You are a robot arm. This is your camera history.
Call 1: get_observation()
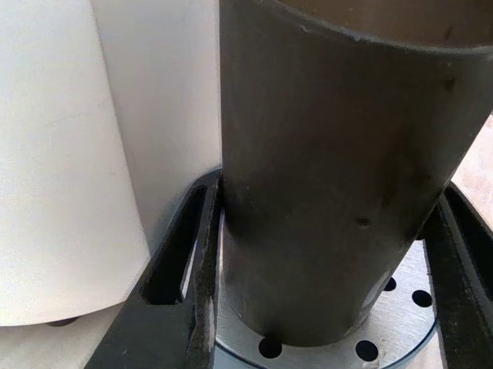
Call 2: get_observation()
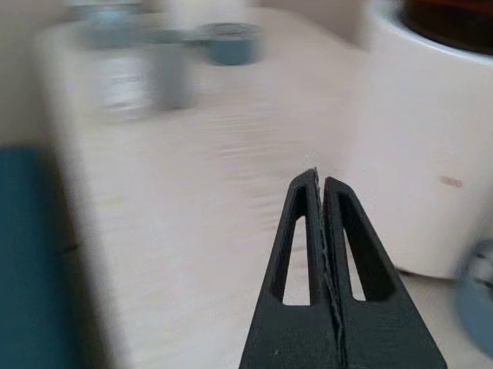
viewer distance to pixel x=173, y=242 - 0.475 m.
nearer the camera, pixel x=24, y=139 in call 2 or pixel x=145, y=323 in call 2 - Pixel x=145, y=323 in call 2.
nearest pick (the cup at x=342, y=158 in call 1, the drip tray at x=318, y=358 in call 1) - The cup.
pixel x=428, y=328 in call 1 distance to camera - 0.147 m.
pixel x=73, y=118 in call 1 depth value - 0.133 m.
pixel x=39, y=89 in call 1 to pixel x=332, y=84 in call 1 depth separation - 0.050 m.
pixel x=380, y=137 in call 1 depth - 0.078 m.
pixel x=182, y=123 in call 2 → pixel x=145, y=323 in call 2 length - 0.384 m.
